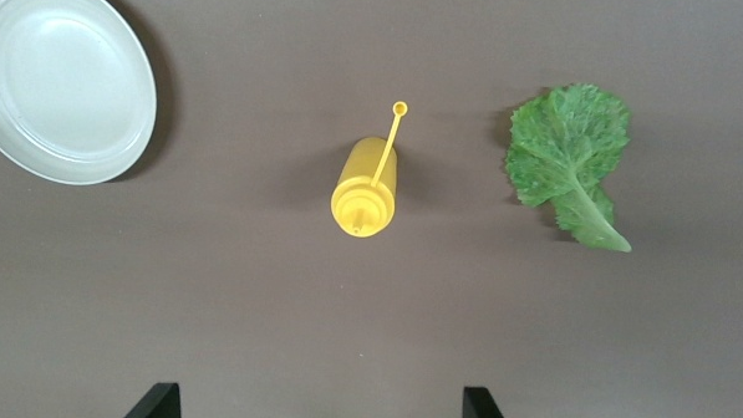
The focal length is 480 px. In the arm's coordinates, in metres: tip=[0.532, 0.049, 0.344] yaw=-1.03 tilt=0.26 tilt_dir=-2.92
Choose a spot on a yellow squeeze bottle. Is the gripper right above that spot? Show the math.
Yellow squeeze bottle: at (364, 195)
Spot straight below the gripper: (362, 209)
Offset right in the picture ≈ 0.001 m
Offset up in the picture ≈ 0.010 m
Picture right, in the arm's axes = (cos(yaw), sin(yaw)) = (cos(-1.03), sin(-1.03)) = (0.515, -0.857)
Picture up, in the arm's axes = (-sin(yaw), cos(yaw)) = (0.857, 0.515)
Move = offset right × picture right + offset up × picture up = 0.001 × (0.515, -0.857) + 0.010 × (0.857, 0.515) = (0.009, 0.004) m
Target = tip + move = (0.532, 0.049) + (0.009, 0.004) = (0.541, 0.053) m
Distance to move = √(0.009² + 0.004²) = 0.010 m
Lined up (within 0.02 m)? 0.010 < 0.02, so yes
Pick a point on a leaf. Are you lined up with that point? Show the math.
Leaf: at (569, 142)
Spot straight below the gripper: (362, 209)
Offset right in the picture ≈ 0.184 m
Offset up in the picture ≈ 0.023 m
Picture right, in the arm's axes = (cos(yaw), sin(yaw)) = (cos(-1.03), sin(-1.03)) = (0.515, -0.857)
Picture up, in the arm's axes = (-sin(yaw), cos(yaw)) = (0.857, 0.515)
Move = offset right × picture right + offset up × picture up = 0.184 × (0.515, -0.857) + 0.023 × (0.857, 0.515) = (0.114, -0.146) m
Target = tip + move = (0.532, 0.049) + (0.114, -0.146) = (0.646, -0.097) m
Distance to move = √(0.114² + (-0.146)²) = 0.185 m
Lined up (within 0.02 m)? 0.185 ≥ 0.02, so no
